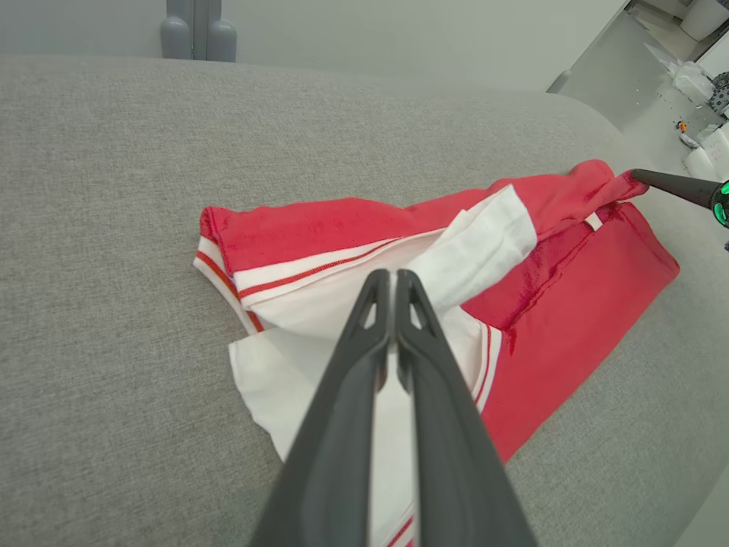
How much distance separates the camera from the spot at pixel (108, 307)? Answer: about 18.3cm
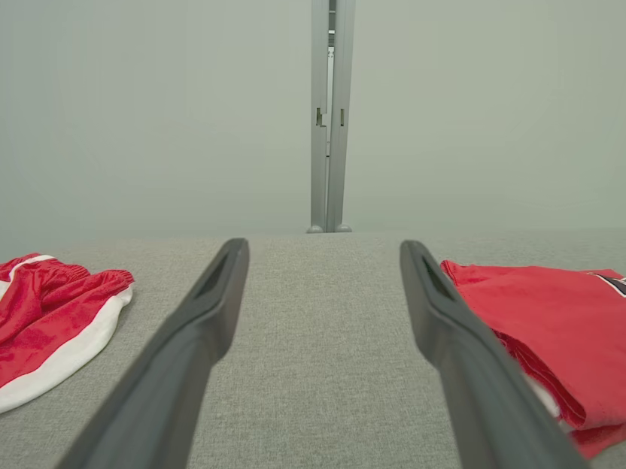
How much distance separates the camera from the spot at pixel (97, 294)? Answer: about 33.4cm
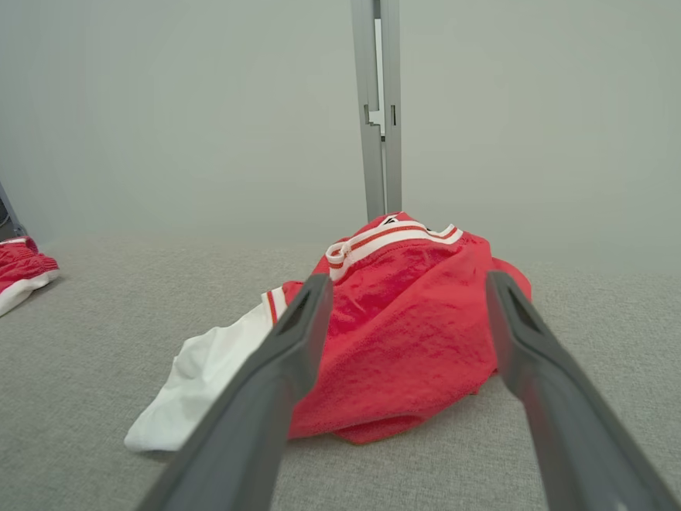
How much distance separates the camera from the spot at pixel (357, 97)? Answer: about 71.2cm
